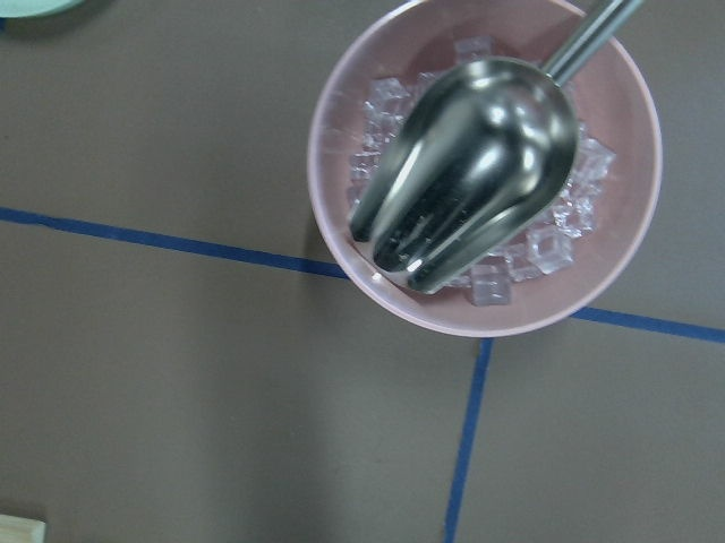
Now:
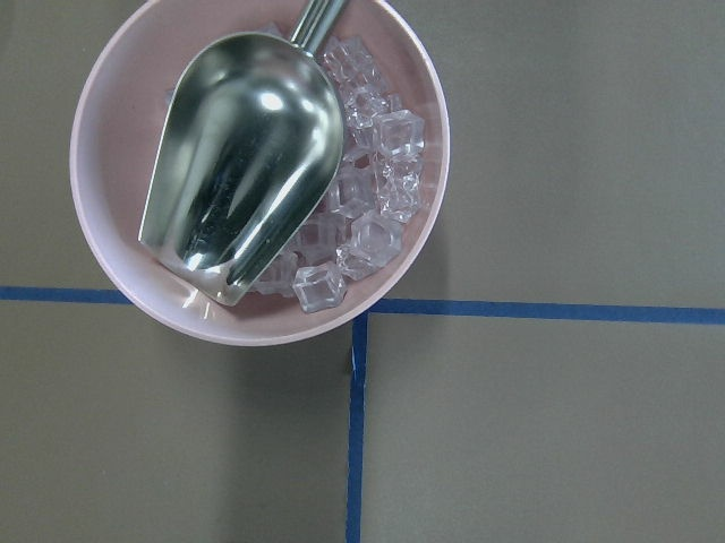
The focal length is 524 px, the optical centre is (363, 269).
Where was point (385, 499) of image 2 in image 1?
[490, 466]
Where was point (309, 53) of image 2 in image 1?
[558, 83]
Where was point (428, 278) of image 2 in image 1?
hidden
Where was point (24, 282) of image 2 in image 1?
[173, 230]
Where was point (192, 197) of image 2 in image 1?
[411, 192]
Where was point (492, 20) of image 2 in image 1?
[652, 62]
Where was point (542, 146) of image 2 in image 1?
[674, 183]
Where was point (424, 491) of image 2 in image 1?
[524, 463]
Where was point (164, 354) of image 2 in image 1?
[308, 317]
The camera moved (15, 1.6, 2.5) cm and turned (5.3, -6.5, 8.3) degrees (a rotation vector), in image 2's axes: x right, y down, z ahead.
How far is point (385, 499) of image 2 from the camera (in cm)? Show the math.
Match in image 1: (490, 466)
Lens distortion: small
With the camera's turn undone = (490, 466) rotated by (-5.3, 6.5, -8.3) degrees = (595, 506)
Parallax in x = 595 - 385 = 210 px
Pixels from centre = 595 - 363 = 232 px
Depth = (focal length * move right - pixels from centre * move ahead) / parallax = (524 * 15 - 232 * 2.5) / 210 = (7860 - 580) / 210 = 7280 / 210 = 34.7 cm
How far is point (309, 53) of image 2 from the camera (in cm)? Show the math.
Match in image 1: (558, 83)
Lens distortion: small
With the camera's turn undone = (558, 83) rotated by (-5.3, 6.5, -8.3) degrees = (595, 98)
Parallax in x = 595 - 309 = 286 px
Pixels from centre = 595 - 363 = 232 px
Depth = (focal length * move right - pixels from centre * move ahead) / parallax = (524 * 15 - 232 * 2.5) / 286 = (7860 - 580) / 286 = 7280 / 286 = 25.5 cm
